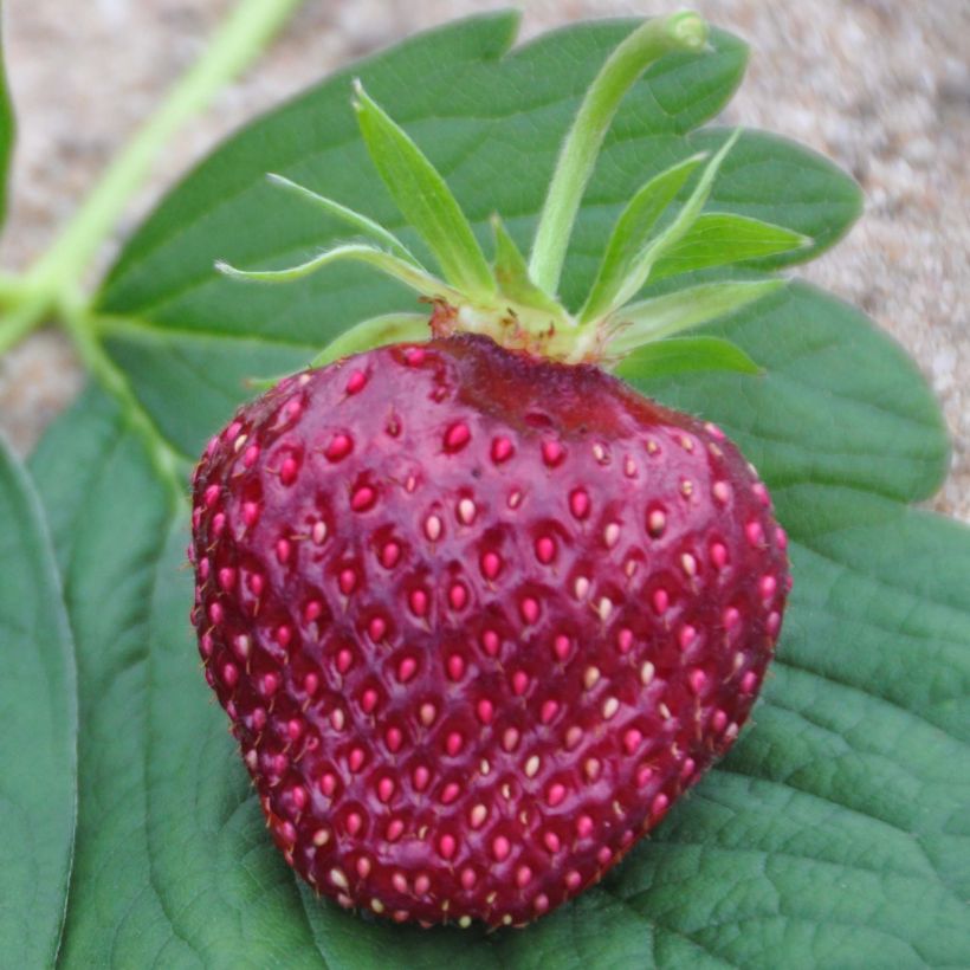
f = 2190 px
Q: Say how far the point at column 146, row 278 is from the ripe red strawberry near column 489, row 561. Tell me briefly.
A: Around 5.8cm, point to point.
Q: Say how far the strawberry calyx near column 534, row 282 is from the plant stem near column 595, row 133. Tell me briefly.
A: Around 0.9cm, point to point.
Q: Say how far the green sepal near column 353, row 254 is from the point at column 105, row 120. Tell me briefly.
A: Around 8.7cm, point to point.
